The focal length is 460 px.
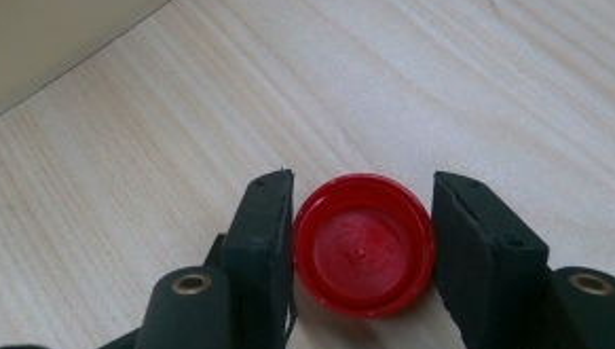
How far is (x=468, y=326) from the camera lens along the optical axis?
0.079 m

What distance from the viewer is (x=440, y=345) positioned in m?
0.105

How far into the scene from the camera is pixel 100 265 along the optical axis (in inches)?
4.66

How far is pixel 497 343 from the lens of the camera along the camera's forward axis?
0.240 feet

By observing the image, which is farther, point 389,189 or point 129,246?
point 129,246

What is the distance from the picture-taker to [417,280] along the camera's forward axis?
88 mm

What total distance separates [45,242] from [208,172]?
0.046m

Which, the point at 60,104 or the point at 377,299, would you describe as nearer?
the point at 377,299

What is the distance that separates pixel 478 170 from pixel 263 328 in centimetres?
7.5

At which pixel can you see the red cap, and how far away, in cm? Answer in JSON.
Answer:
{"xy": [362, 259], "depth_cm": 9.1}

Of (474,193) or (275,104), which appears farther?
(275,104)

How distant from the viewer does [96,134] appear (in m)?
0.133

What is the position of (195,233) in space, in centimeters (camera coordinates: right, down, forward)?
(-2.9, 1.5, 12.0)

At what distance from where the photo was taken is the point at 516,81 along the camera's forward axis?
130 mm

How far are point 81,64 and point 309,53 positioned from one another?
70 millimetres

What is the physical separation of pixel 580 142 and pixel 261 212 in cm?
9.3

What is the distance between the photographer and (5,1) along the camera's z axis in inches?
4.50

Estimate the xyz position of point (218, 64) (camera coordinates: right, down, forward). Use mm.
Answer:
(-27, -33, 140)
